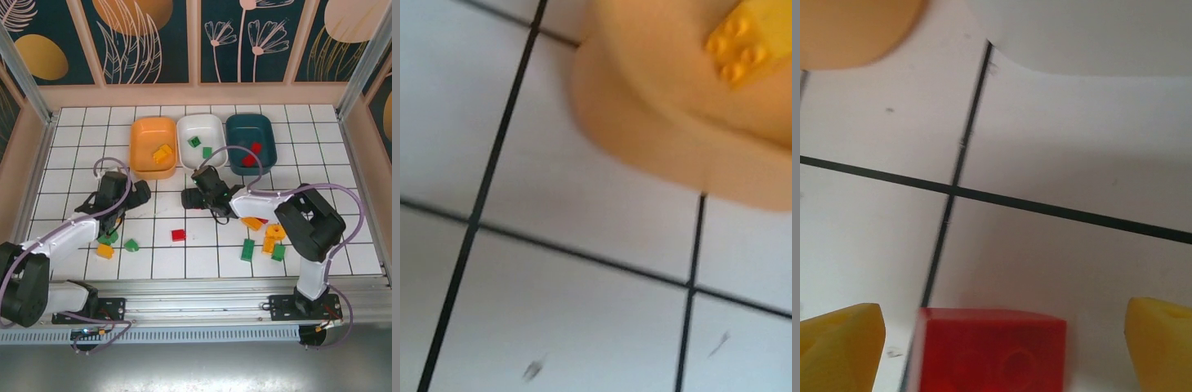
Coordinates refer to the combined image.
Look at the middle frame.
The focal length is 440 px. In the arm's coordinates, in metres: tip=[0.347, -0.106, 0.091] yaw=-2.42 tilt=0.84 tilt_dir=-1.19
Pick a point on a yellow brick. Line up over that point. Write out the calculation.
Yellow brick: at (763, 29)
Where the gripper would land: (514, 372)
Error right in the picture ≈ 0.103 m
Error up in the picture ≈ 0.155 m
Picture right, in the arm's axes = (cos(yaw), sin(yaw)) = (cos(-2.42), sin(-2.42)) = (-0.751, -0.661)
Picture up, in the arm's axes = (-sin(yaw), cos(yaw)) = (0.661, -0.751)
Move = error right · picture right + error up · picture up = 0.103 · (-0.751, -0.661) + 0.155 · (0.661, -0.751) = (0.025, -0.184) m
Target = tip + move = (0.347, -0.106) + (0.025, -0.184) = (0.372, -0.290) m
Distance to move = √(0.025² + (-0.184)²) = 0.186 m
Lined up already (within 0.02 m)? 0.186 ≥ 0.02, so no
